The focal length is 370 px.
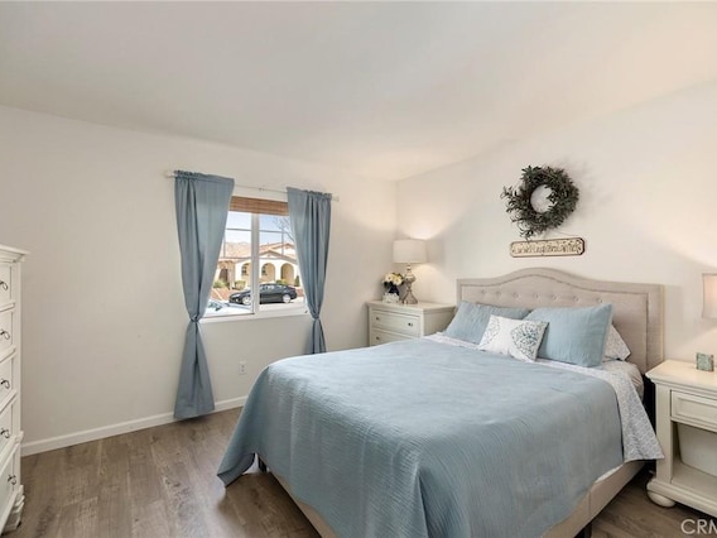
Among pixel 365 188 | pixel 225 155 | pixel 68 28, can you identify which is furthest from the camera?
pixel 365 188

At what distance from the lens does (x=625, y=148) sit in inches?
100

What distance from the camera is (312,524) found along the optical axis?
1832mm

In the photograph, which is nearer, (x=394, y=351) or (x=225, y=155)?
(x=394, y=351)

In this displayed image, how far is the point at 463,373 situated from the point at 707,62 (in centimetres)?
217

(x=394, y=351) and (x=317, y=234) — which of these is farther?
(x=317, y=234)

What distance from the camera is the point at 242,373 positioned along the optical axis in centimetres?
357

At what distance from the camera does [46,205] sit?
275cm

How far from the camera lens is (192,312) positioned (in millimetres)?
3248

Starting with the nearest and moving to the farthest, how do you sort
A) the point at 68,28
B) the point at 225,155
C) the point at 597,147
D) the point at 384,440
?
1. the point at 384,440
2. the point at 68,28
3. the point at 597,147
4. the point at 225,155

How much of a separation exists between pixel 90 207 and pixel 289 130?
5.32ft

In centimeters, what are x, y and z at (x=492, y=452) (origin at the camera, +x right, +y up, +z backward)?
(49, -67, -134)

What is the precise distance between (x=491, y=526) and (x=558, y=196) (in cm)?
237

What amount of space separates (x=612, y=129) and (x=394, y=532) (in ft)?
9.41

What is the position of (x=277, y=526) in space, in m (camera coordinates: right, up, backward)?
(-0.40, -1.28, -1.88)

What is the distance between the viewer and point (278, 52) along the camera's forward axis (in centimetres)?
195

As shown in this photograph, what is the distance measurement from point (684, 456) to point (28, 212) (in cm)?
448

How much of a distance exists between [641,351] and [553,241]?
98 cm

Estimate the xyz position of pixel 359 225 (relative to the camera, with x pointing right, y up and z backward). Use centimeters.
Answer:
(1, 50, -428)

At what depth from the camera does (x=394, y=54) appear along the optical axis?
1952 millimetres

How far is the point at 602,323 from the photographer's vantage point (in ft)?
7.55

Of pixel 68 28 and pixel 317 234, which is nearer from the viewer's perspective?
pixel 68 28

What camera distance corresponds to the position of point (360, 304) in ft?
14.1
